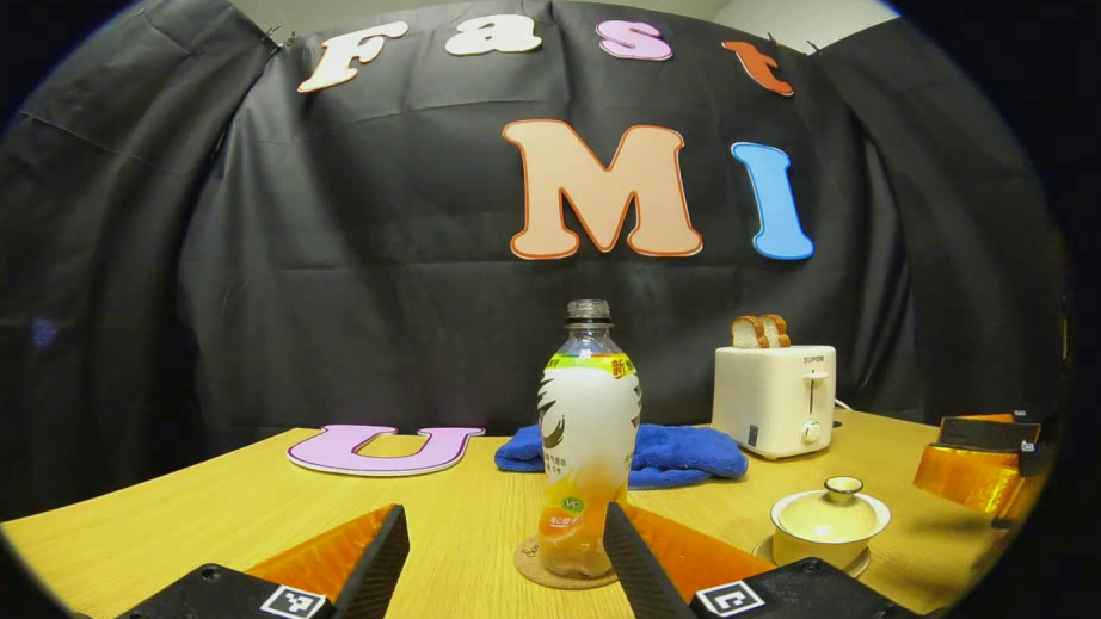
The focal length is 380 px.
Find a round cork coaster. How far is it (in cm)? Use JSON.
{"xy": [529, 564], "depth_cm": 25.5}
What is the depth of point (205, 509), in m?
0.29
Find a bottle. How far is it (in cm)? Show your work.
Pixel: (586, 397)
Endpoints: (542, 438), (634, 438)
Span in pixels = 634 - 542 = 92 px
True span ≈ 6.0 cm
Distance = focal length · true span / span in pixels = 380 · 6.0 / 92 = 24.8 cm
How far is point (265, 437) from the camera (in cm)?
71.2
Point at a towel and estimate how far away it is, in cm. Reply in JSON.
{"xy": [682, 453], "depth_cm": 43.4}
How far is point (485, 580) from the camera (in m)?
0.24
